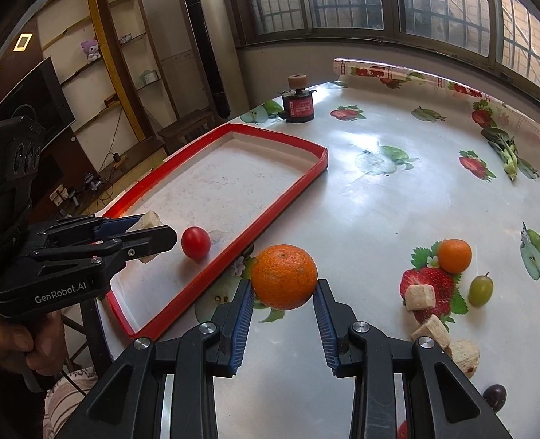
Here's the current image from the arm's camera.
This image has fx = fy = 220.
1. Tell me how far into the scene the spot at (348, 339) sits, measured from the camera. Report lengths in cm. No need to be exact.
Around 7 centimetres.
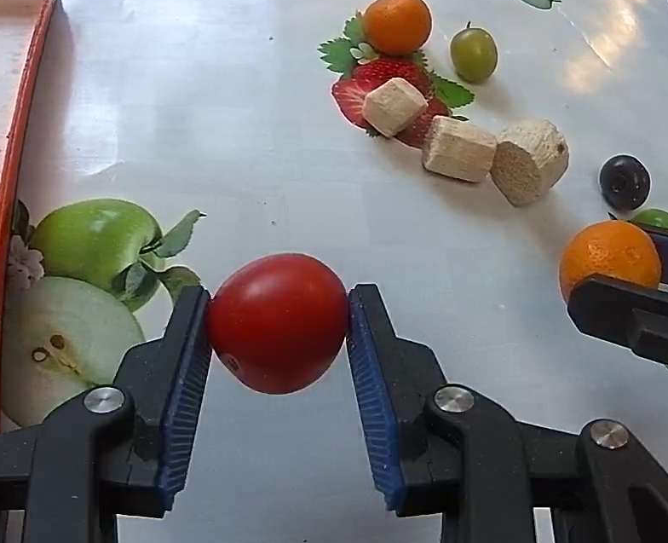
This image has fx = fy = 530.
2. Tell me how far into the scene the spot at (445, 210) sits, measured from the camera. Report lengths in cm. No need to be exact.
Around 22 centimetres.
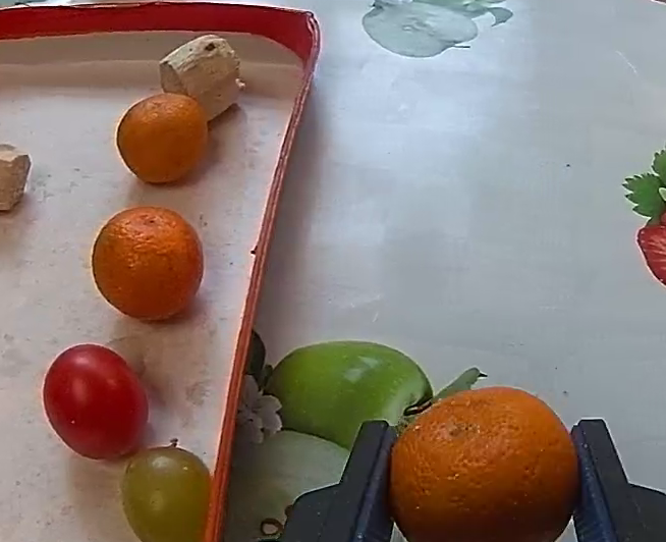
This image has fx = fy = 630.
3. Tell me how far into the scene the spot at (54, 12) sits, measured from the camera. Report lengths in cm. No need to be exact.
Around 28 centimetres.
